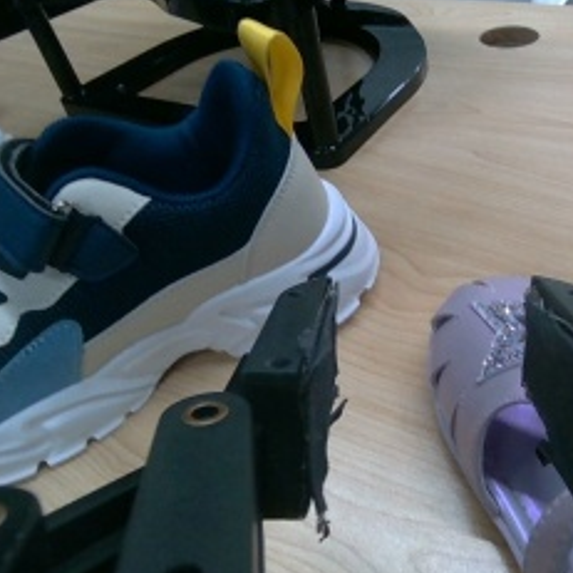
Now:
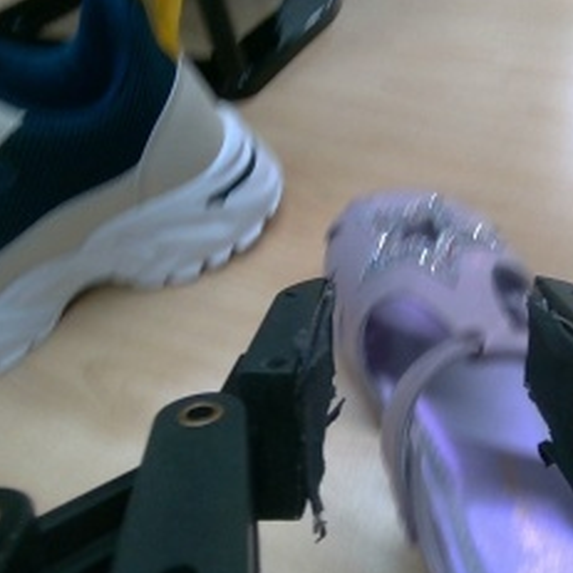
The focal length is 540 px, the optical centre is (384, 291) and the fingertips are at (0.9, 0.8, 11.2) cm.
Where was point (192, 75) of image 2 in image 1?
[303, 154]
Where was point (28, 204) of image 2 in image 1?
[143, 281]
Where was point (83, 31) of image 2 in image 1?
[204, 109]
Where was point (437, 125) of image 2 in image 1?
[531, 196]
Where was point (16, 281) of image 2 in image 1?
[122, 351]
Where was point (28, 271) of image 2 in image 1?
[135, 342]
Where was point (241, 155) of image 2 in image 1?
[343, 231]
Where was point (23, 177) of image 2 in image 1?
[142, 256]
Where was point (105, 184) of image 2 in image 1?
[216, 262]
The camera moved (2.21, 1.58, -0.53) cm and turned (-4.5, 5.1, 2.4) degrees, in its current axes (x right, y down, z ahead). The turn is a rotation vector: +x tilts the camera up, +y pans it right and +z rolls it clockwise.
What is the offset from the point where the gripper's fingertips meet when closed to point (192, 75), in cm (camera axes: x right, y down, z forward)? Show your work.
Match in image 1: (303, 154)
Lens distortion: small
Without the rotation = (303, 154) rotated by (4.5, -5.1, -2.4) degrees = (244, 110)
Shift in x = 244 - 192 = 52 px
Pixels from centre = 244 - 384 = -140 px
Depth = (focal length * move right - pixels from centre * move ahead) / shift = (540 * 2.21 - (-140) * (-0.53)) / 52 = (1193.4 - 74.2) / 52 = 1119.2 / 52 = 21.5 cm
Right of the camera = (x - centre x) * depth / focal length = (192 - 384) * 21.5 / 540 = -7.6 cm
Down from the camera = (y - centre y) * depth / focal length = (75 - 291) * 21.5 / 540 = -8.6 cm
Offset = (right, down, depth) - fingertips = (-7.6, -8.6, 21.5) - (0.9, 0.8, 11.2) = (-8.5, -9.4, 10.3) cm
If I closed now, would that point be between the fingertips? no
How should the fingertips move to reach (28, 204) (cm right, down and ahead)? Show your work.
Match in image 1: (143, 281)
Lens distortion: small
Without the rotation = (143, 281) rotated by (4.5, -5.1, -2.4) degrees = (81, 249)
Shift in x = 81 - 28 = 53 px
Pixels from centre = 81 - 384 = -303 px
Depth = (focal length * move right - pixels from centre * move ahead) / shift = (540 * 2.21 - (-303) * (-0.53)) / 53 = (1193.4 - 160.59) / 53 = 1032.81 / 53 = 19.5 cm
Right of the camera = (x - centre x) * depth / focal length = (28 - 384) * 19.5 / 540 = -12.9 cm
Down from the camera = (y - centre y) * depth / focal length = (204 - 291) * 19.5 / 540 = -3.1 cm
Offset = (right, down, depth) - fingertips = (-12.9, -3.1, 19.5) - (0.9, 0.8, 11.2) = (-13.8, -3.9, 8.3) cm
If I closed now, would that point be between the fingertips? no
